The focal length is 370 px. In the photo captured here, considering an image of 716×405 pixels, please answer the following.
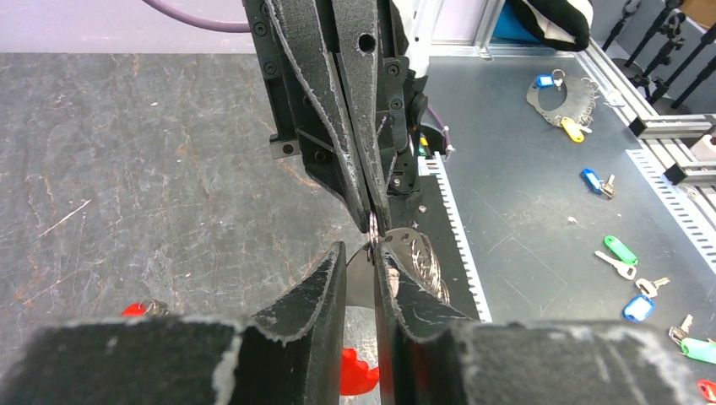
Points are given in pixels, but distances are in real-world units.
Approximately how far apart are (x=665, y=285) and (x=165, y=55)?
888 mm

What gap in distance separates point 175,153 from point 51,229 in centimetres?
17.8

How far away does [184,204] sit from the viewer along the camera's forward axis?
49.2 cm

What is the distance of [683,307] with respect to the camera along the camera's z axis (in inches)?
18.13

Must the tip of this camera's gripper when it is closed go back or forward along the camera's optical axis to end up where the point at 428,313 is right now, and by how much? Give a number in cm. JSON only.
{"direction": "back", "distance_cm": 7.1}

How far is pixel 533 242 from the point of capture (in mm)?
500

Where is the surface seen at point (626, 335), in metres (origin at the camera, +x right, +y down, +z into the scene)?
(0.024, 0.012, 0.033)

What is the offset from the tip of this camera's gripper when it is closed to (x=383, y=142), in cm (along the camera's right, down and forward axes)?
(1.3, -5.2, 5.3)

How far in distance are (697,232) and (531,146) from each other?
265 mm

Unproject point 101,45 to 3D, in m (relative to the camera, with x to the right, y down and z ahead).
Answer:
(-0.497, -0.299, 0.686)

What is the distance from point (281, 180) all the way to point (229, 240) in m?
0.117

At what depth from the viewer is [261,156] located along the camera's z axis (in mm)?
553

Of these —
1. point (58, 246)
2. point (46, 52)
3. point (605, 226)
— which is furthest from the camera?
point (46, 52)

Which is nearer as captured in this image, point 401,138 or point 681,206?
point 401,138

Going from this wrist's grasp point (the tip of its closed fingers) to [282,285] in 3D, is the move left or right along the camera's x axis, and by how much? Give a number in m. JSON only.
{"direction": "left", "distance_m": 0.095}

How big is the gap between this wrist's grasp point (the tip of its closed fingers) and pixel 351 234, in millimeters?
339

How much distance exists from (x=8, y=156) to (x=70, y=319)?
29.5 centimetres

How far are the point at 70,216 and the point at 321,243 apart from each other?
12.84 inches

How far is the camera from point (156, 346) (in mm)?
32

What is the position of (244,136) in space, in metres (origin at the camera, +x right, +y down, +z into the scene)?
(-0.188, -0.106, 0.576)

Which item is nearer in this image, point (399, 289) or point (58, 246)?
point (399, 289)

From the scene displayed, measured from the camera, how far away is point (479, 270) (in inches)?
18.43

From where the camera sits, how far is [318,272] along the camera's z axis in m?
0.109

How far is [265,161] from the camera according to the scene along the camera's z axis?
54.9 cm

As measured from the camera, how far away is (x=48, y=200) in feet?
1.568

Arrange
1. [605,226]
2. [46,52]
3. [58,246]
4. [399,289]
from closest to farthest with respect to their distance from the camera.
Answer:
[399,289]
[58,246]
[605,226]
[46,52]

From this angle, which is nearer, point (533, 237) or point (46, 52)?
point (533, 237)
